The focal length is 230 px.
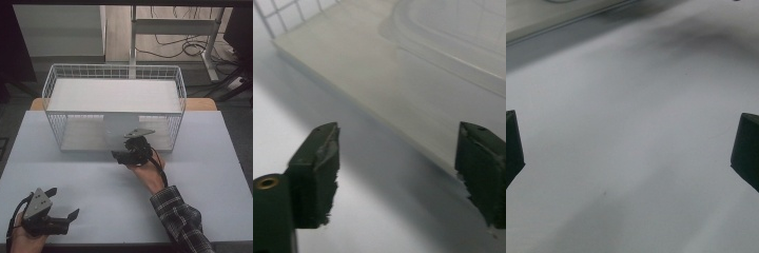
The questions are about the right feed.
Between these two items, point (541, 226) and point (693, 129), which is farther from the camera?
point (693, 129)

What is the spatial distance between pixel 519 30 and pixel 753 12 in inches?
12.37

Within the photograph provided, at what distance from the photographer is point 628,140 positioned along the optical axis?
17.6 centimetres

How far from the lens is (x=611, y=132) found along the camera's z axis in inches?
7.09

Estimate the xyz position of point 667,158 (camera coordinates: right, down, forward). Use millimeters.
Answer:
(25, 23, 170)

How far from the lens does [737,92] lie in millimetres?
224

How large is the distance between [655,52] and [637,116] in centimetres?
9.9

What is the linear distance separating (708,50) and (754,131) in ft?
0.67

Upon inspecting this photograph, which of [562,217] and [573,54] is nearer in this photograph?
[562,217]

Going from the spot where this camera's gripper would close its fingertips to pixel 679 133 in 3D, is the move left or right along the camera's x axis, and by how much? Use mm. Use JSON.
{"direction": "right", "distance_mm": 37}

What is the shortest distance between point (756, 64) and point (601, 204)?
0.725ft

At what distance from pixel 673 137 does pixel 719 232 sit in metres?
0.07

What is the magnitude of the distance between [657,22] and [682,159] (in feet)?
0.67

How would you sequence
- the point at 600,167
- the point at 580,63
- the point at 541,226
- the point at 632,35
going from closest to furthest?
the point at 541,226 < the point at 600,167 < the point at 580,63 < the point at 632,35

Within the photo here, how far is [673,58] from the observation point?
0.25 meters

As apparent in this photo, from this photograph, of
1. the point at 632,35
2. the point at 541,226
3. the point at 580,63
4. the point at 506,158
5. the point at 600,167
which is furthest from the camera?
the point at 632,35

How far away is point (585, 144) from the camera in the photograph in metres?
0.17

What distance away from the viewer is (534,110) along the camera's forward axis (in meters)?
0.19

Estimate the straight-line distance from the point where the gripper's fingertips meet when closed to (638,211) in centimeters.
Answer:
6.0

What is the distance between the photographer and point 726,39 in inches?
11.20

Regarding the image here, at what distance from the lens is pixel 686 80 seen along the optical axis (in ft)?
0.75

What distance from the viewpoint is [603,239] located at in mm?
130

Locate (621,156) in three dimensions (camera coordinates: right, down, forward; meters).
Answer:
(-0.008, 0.022, 0.167)

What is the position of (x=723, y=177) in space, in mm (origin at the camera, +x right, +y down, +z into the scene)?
(63, 36, 165)

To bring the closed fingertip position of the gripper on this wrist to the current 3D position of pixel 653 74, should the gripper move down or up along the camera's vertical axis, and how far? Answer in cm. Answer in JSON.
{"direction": "up", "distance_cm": 5.4}

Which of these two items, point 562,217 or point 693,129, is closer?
point 562,217

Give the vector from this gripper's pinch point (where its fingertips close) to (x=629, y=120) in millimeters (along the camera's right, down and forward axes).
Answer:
(-2, -7, 77)
